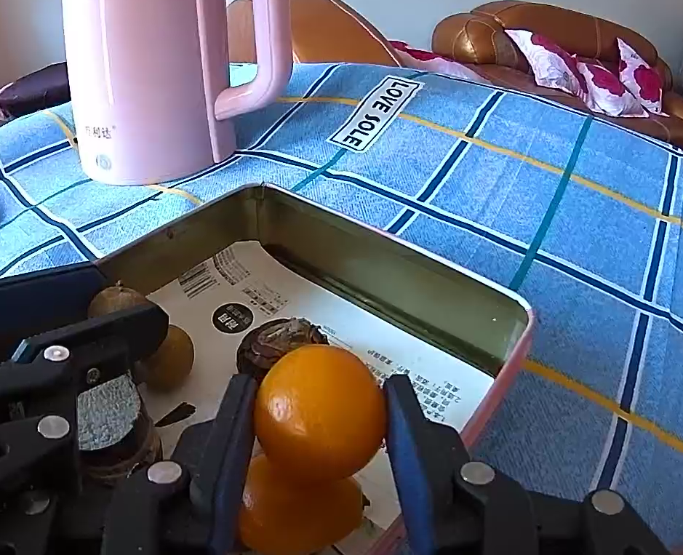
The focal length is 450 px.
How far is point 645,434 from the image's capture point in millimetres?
154

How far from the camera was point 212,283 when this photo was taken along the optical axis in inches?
8.47

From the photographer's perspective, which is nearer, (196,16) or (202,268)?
(202,268)

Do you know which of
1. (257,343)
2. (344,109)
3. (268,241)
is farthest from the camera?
(344,109)

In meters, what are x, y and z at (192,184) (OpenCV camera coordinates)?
(-0.106, -0.067, 0.302)

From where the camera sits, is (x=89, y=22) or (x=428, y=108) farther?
(x=428, y=108)

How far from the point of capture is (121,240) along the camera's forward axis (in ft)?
0.810

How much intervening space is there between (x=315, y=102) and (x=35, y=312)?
301mm

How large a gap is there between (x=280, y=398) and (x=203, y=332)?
0.329 ft

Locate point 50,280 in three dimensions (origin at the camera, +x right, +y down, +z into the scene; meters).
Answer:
(-0.100, 0.001, 0.130)

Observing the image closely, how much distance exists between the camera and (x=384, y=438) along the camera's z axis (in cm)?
10.7

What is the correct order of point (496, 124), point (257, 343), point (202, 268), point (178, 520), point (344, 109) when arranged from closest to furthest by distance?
1. point (178, 520)
2. point (257, 343)
3. point (202, 268)
4. point (496, 124)
5. point (344, 109)

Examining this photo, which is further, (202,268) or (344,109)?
(344,109)

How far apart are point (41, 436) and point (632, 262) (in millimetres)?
286

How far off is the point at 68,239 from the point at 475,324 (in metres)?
0.234

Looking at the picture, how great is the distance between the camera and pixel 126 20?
23.8 cm

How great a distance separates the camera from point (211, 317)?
20.2 centimetres

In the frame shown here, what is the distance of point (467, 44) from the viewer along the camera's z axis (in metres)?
1.979

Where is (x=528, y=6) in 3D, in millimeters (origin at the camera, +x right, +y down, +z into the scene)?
(1104, -1548, 2071)

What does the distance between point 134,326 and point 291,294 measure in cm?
9.8

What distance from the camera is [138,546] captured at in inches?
2.14

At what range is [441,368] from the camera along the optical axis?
0.182 m

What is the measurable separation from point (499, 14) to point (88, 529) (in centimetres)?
263.6
